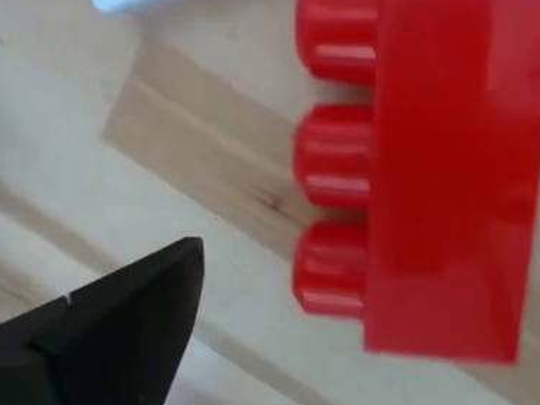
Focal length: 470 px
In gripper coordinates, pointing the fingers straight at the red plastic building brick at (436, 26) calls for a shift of 1 cm right and 5 cm up.
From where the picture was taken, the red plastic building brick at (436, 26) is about 10 cm away.
